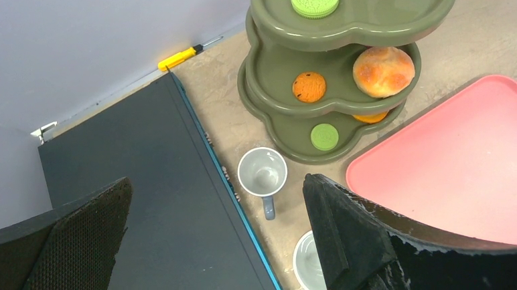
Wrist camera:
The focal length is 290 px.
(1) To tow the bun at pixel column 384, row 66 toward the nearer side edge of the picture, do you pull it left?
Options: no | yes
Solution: no
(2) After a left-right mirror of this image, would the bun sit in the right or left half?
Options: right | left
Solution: left
